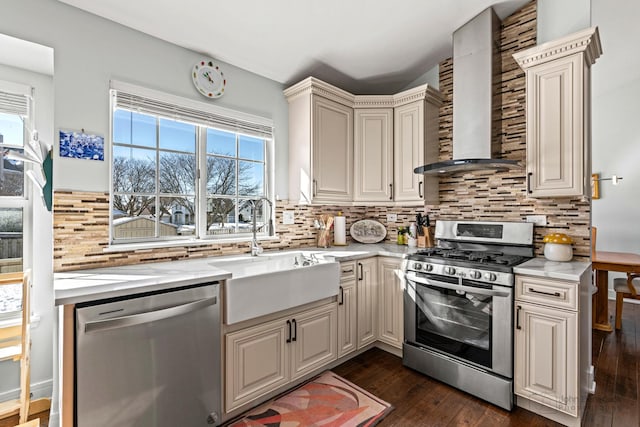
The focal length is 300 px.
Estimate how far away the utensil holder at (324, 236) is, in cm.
300.2
